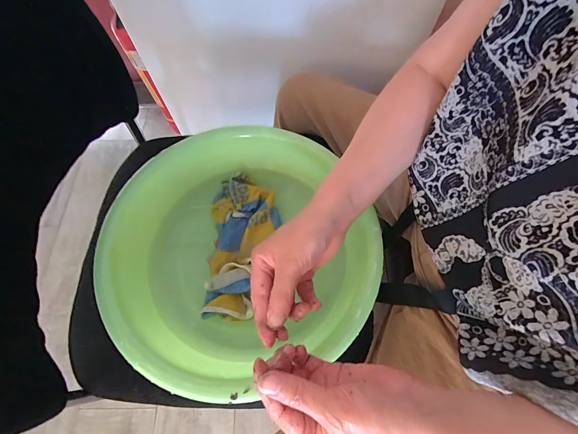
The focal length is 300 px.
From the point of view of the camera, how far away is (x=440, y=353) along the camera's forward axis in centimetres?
36.6

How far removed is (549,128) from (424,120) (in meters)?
0.120

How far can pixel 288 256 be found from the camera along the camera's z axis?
264mm

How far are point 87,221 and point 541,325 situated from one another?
1220mm

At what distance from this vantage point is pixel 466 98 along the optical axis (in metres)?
0.254

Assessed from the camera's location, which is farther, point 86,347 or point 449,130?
point 86,347

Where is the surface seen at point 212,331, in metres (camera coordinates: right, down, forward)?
(-0.104, 0.157, 0.409)

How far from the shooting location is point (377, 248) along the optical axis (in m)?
0.363

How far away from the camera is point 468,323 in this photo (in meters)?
0.319

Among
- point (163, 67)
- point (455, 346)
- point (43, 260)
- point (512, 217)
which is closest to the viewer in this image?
point (512, 217)

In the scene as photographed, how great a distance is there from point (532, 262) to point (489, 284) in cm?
6.2

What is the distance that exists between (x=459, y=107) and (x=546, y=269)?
146 millimetres

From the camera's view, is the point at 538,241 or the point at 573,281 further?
the point at 538,241

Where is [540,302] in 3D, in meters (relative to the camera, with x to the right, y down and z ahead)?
(0.181, 0.061, 0.216)

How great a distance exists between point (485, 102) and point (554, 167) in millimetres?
80

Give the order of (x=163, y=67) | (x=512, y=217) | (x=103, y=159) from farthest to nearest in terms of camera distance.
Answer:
(x=103, y=159) → (x=163, y=67) → (x=512, y=217)

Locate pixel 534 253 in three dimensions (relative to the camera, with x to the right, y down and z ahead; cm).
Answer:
(17.2, 2.6, 21.0)

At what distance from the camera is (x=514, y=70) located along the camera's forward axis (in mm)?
226

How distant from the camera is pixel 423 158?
0.312 meters

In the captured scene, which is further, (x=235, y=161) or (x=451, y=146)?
(x=235, y=161)

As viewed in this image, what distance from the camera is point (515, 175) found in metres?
0.222

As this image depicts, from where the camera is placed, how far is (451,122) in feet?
0.897

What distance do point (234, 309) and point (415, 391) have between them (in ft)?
0.783
